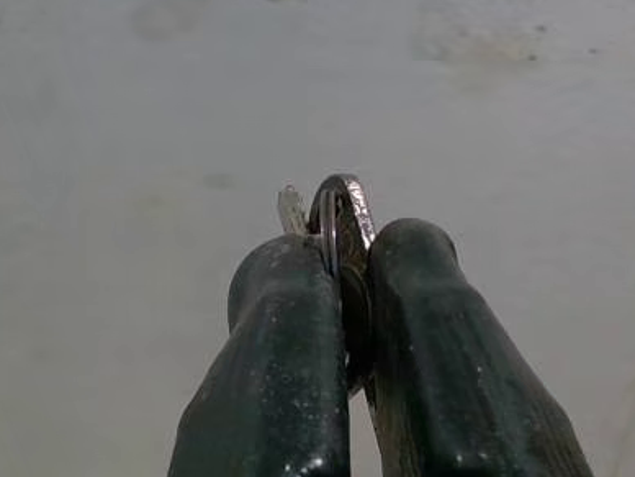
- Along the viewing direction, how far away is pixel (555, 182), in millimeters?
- 666 millimeters
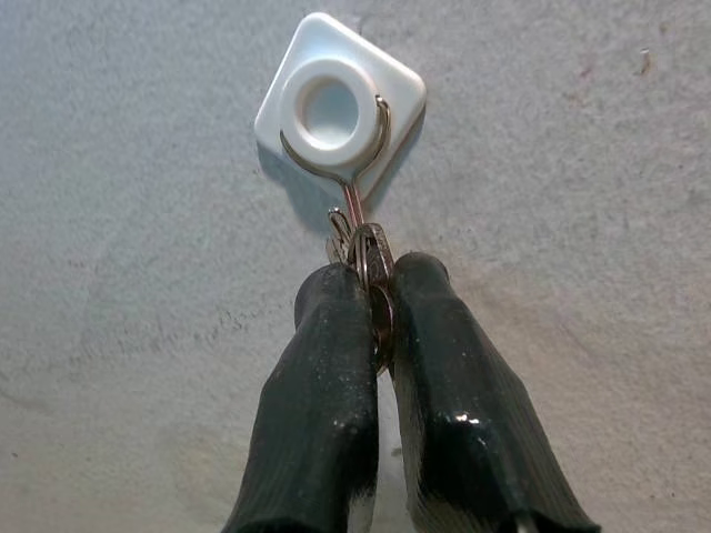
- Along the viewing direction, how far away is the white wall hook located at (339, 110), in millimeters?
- 123 millimeters
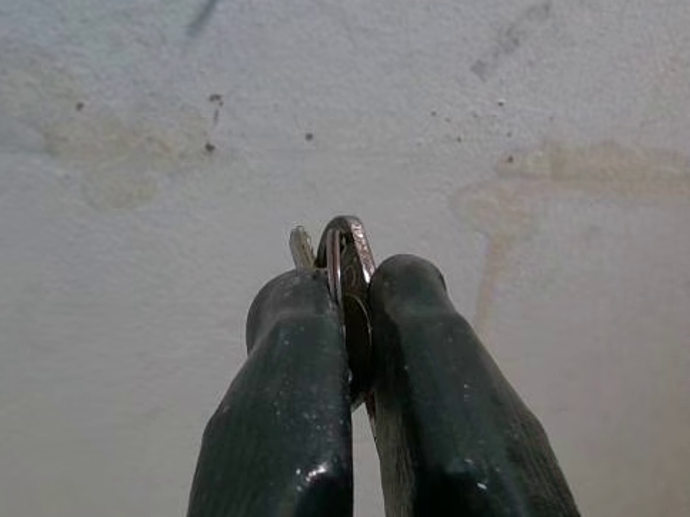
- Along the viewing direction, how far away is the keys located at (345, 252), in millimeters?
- 102 millimeters
